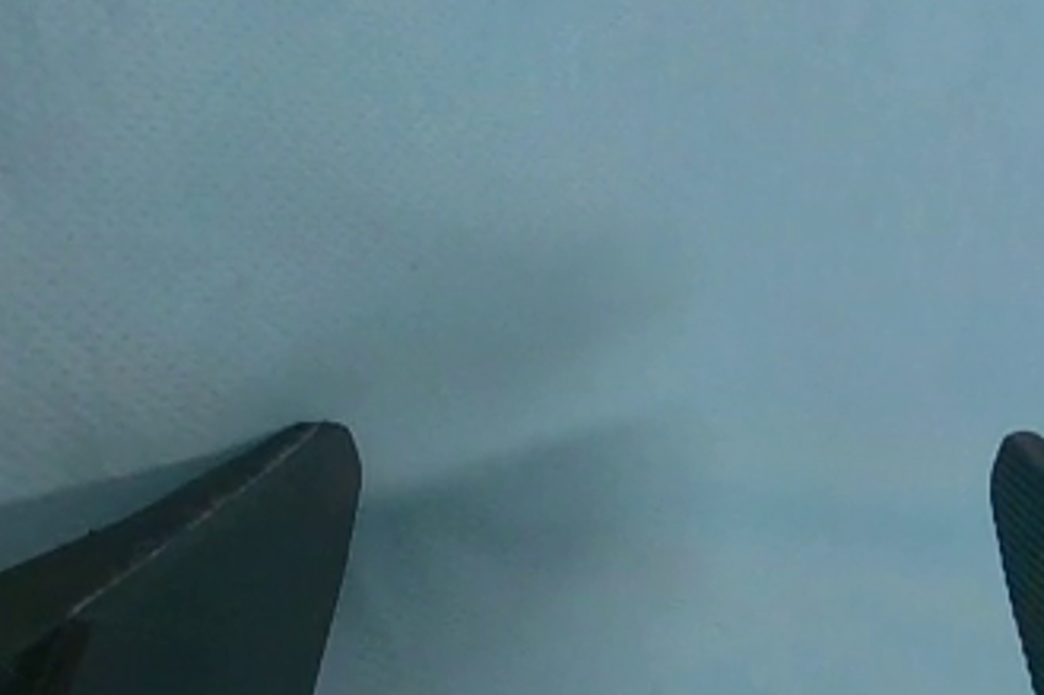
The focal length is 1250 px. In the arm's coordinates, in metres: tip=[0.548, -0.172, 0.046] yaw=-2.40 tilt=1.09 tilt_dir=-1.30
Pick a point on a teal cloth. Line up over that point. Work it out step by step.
Teal cloth: pixel (687, 30)
Going straight down, the gripper lands at: (520, 438)
Error right in the picture ~ 0.029 m
Error up in the picture ~ 0.061 m
Picture right, in the arm's axes = (cos(yaw), sin(yaw)) = (cos(-2.40), sin(-2.40)) = (-0.737, -0.675)
Picture up, in the arm's axes = (-sin(yaw), cos(yaw)) = (0.675, -0.737)
Move = error right * picture right + error up * picture up = 0.029 * (-0.737, -0.675) + 0.061 * (0.675, -0.737) = (0.020, -0.065) m
New position = tip + move = (0.548, -0.172) + (0.020, -0.065) = (0.568, -0.237) m
Distance to move = sqrt(0.020**2 + (-0.065)**2) = 0.068 m
Lined up before the move (within 0.02 m)? 0.068 >= 0.02, so no
